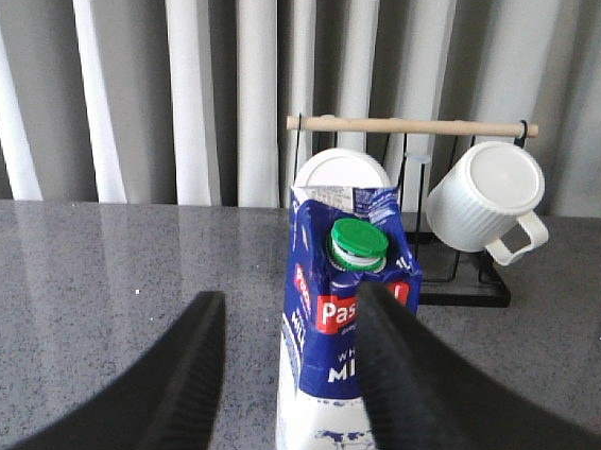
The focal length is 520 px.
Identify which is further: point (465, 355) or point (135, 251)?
point (135, 251)

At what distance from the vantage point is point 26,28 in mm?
608

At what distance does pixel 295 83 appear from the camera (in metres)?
0.61

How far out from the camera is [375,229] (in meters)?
0.27

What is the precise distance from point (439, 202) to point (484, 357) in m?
0.15

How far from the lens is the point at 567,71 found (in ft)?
2.16

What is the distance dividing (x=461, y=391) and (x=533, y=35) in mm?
635

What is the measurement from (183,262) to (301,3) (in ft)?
1.04

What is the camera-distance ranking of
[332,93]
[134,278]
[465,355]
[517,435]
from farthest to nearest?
[332,93], [134,278], [465,355], [517,435]

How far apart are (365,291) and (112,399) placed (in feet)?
0.18

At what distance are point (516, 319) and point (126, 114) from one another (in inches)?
19.97

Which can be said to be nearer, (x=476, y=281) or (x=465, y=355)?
(x=465, y=355)

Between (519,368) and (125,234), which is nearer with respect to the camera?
(519,368)

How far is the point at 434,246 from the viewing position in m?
0.62

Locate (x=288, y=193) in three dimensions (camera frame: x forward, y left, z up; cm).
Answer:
(70.8, 1.7, 4.3)

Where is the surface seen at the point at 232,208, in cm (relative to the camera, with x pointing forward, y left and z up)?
(70.9, 9.3, 2.3)

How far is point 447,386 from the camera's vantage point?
77 mm

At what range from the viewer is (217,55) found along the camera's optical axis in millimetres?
631

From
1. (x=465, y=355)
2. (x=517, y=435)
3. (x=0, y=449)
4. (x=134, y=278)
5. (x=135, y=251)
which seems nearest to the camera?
(x=517, y=435)

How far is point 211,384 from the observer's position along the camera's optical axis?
0.328 feet

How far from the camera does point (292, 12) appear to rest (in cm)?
57.7

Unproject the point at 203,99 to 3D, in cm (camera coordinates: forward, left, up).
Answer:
(63.7, 12.0, 15.6)

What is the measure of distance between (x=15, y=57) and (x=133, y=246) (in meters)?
0.27
